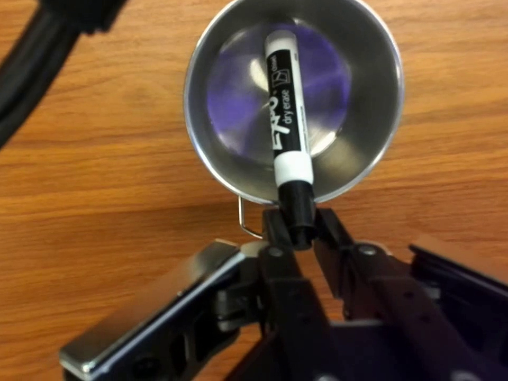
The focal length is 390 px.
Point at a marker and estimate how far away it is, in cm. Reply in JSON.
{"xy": [293, 173], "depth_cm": 17.2}
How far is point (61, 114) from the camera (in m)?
0.248
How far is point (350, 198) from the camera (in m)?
0.260
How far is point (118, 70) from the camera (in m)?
0.241
